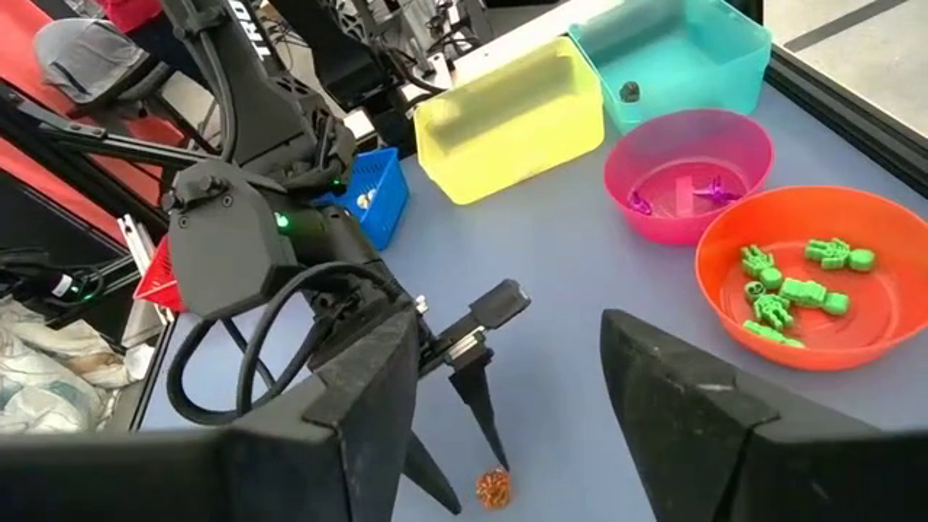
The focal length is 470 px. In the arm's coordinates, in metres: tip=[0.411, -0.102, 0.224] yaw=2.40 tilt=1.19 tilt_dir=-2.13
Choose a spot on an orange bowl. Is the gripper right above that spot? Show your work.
Orange bowl: pixel (788, 216)
Going straight down, the gripper lands: below the picture
Gap right in the picture ≈ 0.143 m
Gap up in the picture ≈ 0.176 m
Picture right, in the arm's axes = (cos(yaw), sin(yaw)) = (cos(2.40), sin(2.40)) = (-0.737, 0.675)
Picture up, in the arm's axes = (-sin(yaw), cos(yaw)) = (-0.675, -0.737)
Move = gap right × picture right + gap up × picture up = 0.143 × (-0.737, 0.675) + 0.176 × (-0.675, -0.737) = (-0.224, -0.033) m
New position = tip + move = (0.411, -0.102) + (-0.224, -0.033) = (0.187, -0.135) m
Length of the move = √((-0.224)² + (-0.033)²) = 0.226 m
Lined up (within 0.02 m)? 0.226 ≥ 0.02, so no
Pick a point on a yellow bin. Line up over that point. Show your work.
Yellow bin: pixel (487, 152)
Going straight down, the gripper lands: below the picture
Gap right in the picture ≈ -0.053 m
Gap up in the picture ≈ 0.323 m
Picture right, in the arm's axes = (cos(yaw), sin(yaw)) = (cos(2.40), sin(2.40)) = (-0.737, 0.675)
Picture up, in the arm's axes = (-sin(yaw), cos(yaw)) = (-0.675, -0.737)
Move = gap right × picture right + gap up × picture up = -0.053 × (-0.737, 0.675) + 0.323 × (-0.675, -0.737) = (-0.179, -0.274) m
New position = tip + move = (0.411, -0.102) + (-0.179, -0.274) = (0.232, -0.376) m
Length of the move = √((-0.179)² + (-0.274)²) = 0.327 m
Already lined up (within 0.02 m)? 0.327 ≥ 0.02, so no
